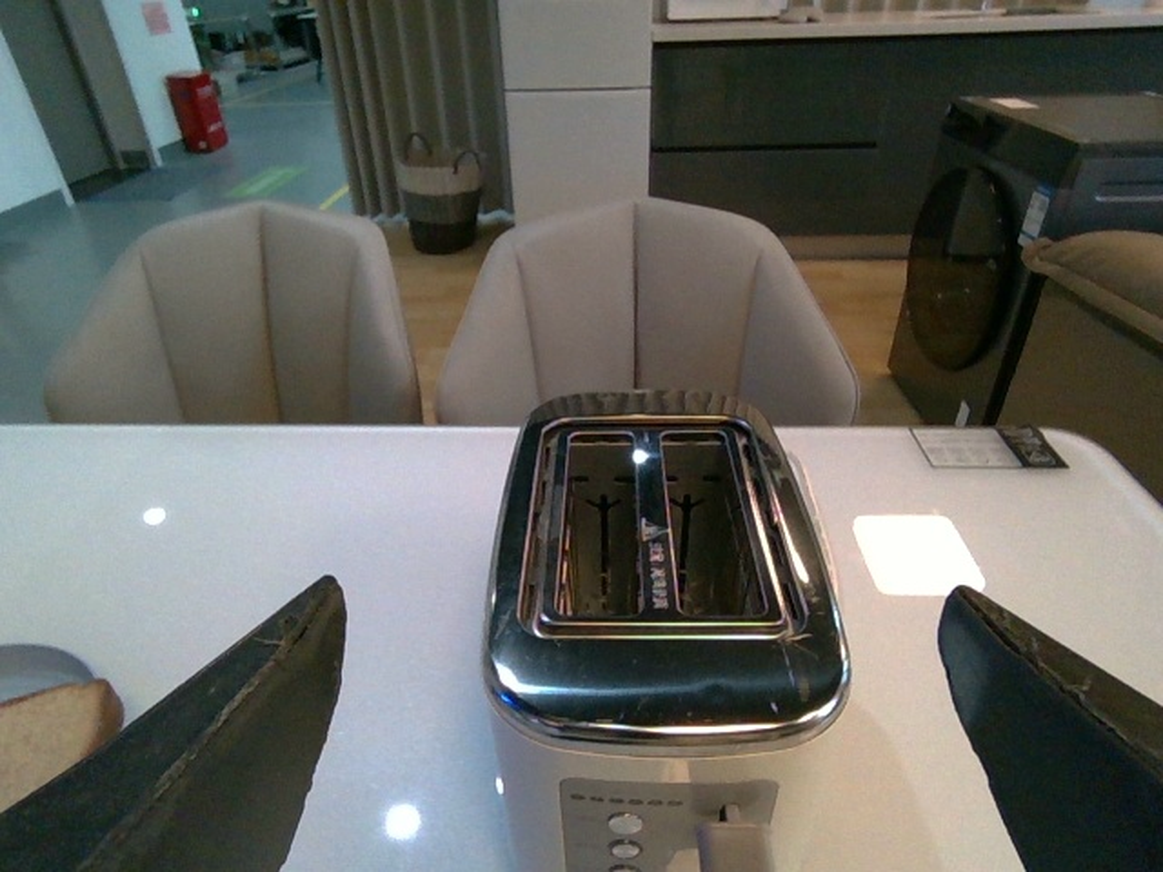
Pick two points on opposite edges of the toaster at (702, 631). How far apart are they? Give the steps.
Physical size: about 14.6 cm
Endpoints: (484, 631), (842, 631)
Size in pixels = 842 - 484 = 358 px
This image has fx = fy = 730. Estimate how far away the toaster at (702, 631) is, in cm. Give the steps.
Distance = focal length * physical size / size in pixels = 730 * 14.6 / 358 = 29.8 cm
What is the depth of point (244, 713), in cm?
7.3
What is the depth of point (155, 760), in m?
0.066
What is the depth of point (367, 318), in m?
0.895
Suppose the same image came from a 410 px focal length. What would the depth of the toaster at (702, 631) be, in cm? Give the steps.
Distance = focal length * physical size / size in pixels = 410 * 14.6 / 358 = 16.7 cm
